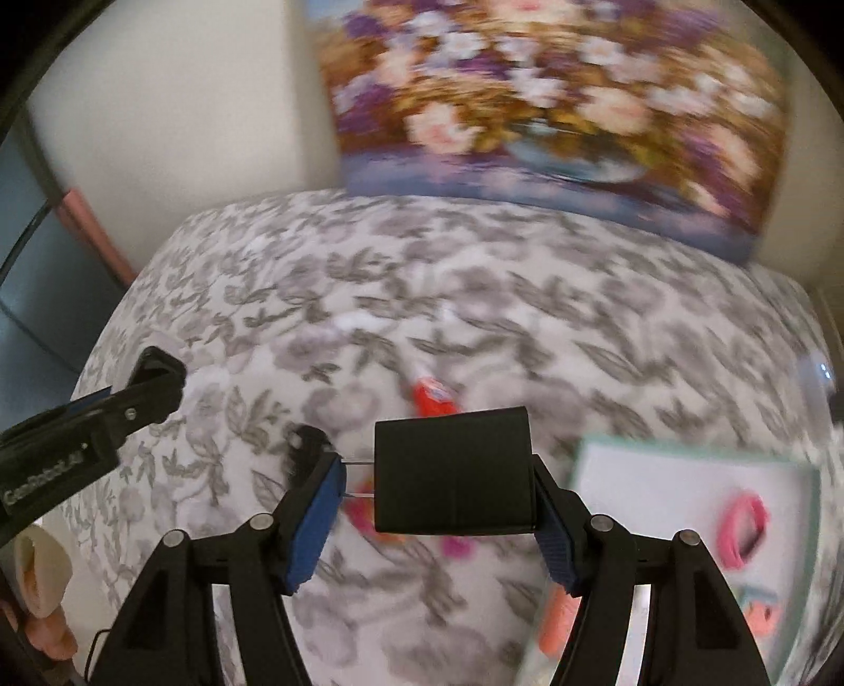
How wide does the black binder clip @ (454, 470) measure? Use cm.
It measures about 5.0 centimetres.

